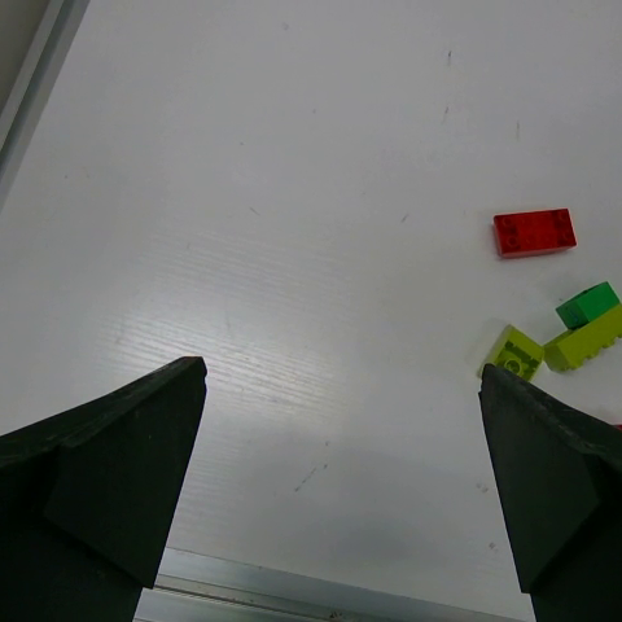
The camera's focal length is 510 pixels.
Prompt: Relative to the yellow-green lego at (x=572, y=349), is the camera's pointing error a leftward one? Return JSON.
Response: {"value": "yes"}

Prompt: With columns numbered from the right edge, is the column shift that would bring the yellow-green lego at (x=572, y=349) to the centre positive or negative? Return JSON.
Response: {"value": "positive"}

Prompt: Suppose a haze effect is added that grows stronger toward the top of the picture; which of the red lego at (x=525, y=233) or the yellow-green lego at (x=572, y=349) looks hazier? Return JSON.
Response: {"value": "the red lego"}

